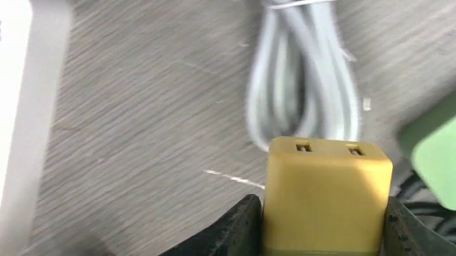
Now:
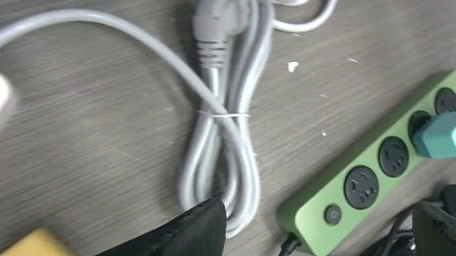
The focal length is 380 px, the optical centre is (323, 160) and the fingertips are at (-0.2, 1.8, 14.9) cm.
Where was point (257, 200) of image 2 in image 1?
[356, 126]
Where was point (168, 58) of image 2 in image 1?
out of view
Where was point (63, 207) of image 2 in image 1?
[142, 129]
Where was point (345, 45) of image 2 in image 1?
out of view
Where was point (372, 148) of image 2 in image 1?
out of view
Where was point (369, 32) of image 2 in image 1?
out of view
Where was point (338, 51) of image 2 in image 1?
out of view
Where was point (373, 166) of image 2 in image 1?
out of view
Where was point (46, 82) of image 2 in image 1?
out of view
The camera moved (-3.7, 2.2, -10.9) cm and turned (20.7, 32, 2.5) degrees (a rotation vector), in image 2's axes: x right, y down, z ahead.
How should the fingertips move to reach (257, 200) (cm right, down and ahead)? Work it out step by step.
Same point in image 1: (356, 126)
Lens distortion: small
With the camera's turn undone = (356, 126) rotated by (-20.7, -32, -2.5) degrees = (125, 278)
Parallax in x = 125 - 257 = -132 px
Pixels from centre = 125 - 323 = -198 px
Depth = (focal length · move right - pixels from centre · move ahead) / parallax = (380 · (-3.7) - (-198) · (-10.9)) / (-132) = (-1406 - 2158.2) / (-132) = -3564.2 / (-132) = 27.0 cm
Right of the camera = (x - centre x) · depth / focal length = (257 - 323) · 27.0 / 380 = -4.7 cm
Down from the camera = (y - centre y) · depth / focal length = (200 - 160) · 27.0 / 380 = 2.8 cm
From the fingertips = (right, down, depth) - fingertips = (-4.7, 2.8, 27.0) - (-0.2, 1.8, 14.9) = (-4.5, 1.0, 12.1) cm
Is that point where the fingertips would close? no
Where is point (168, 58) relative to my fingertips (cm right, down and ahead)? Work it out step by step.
Same point in image 1: out of view, so can't triangulate
Depth ≈ 23.6 cm
Right of the camera = (x - centre x) · depth / focal length = (168 - 323) · 23.6 / 380 = -9.6 cm
Down from the camera = (y - centre y) · depth / focal length = (58 - 160) · 23.6 / 380 = -6.3 cm
From the fingertips = (right, down, depth) - fingertips = (-9.6, -6.3, 23.6) - (-0.2, 1.8, 14.9) = (-9.4, -8.1, 8.7) cm
Is that point where the fingertips would close? no
